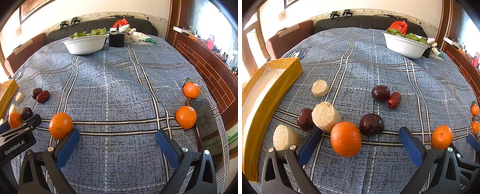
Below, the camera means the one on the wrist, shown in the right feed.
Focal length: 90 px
Let's figure out how wide the dark plum @ (x=371, y=124) is.
28mm.
Work out how far the blue checked cloth @ (x=375, y=67) is from the camera's viewpoint.
186mm.
The wrinkled red date @ (x=394, y=100) and the pale sponge-like cylinder @ (x=325, y=116): which of them is farther from the lens?
The wrinkled red date.
ok so the mandarin @ (x=346, y=139) and the dark plum @ (x=371, y=124), which one is further away from the camera in this shot
The dark plum.
In the actual world, the mandarin @ (x=346, y=139) is how far from the blue checked cloth @ (x=375, y=67)?
160mm.
